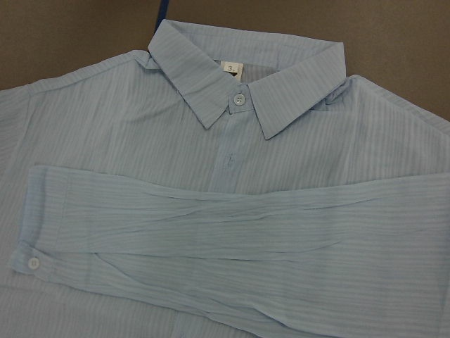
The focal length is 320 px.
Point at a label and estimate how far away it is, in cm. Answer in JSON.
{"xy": [235, 68], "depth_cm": 35.6}
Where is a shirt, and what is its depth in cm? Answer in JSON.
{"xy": [158, 117], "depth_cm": 36.0}
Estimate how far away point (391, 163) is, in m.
0.32
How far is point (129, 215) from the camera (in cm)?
34.2
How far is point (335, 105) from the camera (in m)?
0.33
